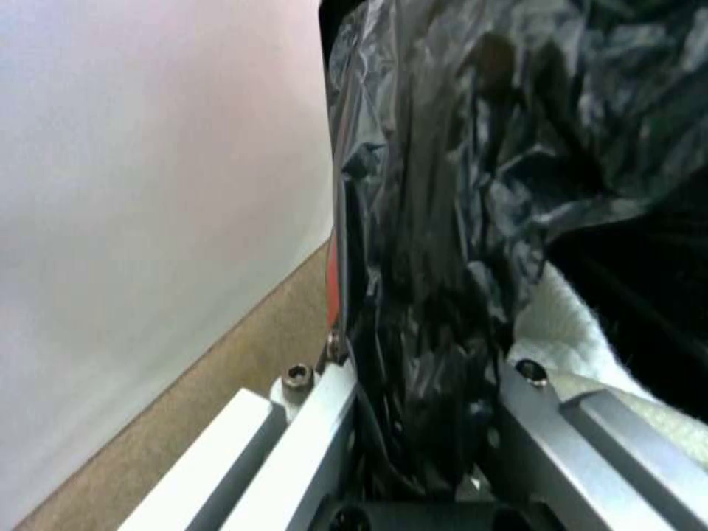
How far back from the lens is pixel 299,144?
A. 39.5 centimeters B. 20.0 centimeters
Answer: A. 39.5 centimeters
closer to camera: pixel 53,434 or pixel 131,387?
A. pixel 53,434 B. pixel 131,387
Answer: A. pixel 53,434
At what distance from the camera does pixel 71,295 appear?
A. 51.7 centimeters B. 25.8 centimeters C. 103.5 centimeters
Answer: B. 25.8 centimeters
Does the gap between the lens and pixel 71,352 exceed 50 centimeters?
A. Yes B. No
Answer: B. No
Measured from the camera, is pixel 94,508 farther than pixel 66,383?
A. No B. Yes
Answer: B. Yes
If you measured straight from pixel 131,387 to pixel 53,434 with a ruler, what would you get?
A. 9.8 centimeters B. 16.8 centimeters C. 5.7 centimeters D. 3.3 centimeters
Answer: C. 5.7 centimeters
